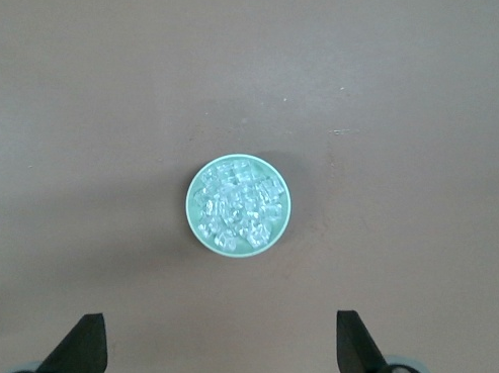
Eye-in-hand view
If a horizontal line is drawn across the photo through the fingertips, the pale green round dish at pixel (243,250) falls above it.
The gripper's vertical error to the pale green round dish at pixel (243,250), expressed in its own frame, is 8 centimetres down.
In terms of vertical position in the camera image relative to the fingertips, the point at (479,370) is further down.
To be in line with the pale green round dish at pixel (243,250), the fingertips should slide 1 centimetre to the right.
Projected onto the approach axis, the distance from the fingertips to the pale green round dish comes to 35 centimetres.
